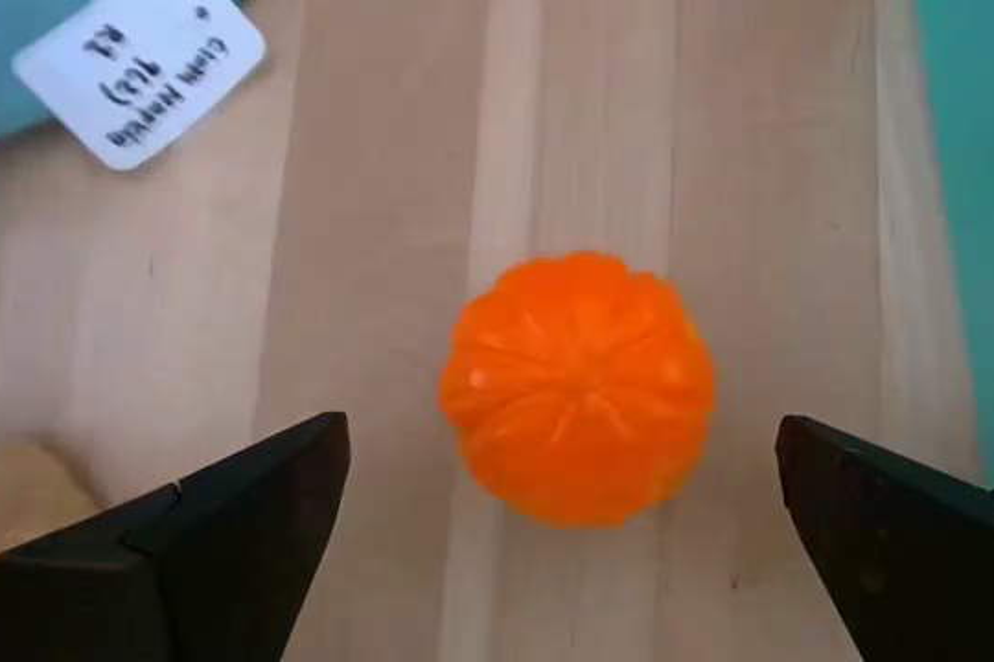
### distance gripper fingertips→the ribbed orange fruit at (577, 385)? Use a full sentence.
The ribbed orange fruit at (577, 385) lies roughly 1.8 cm from the fingertips.

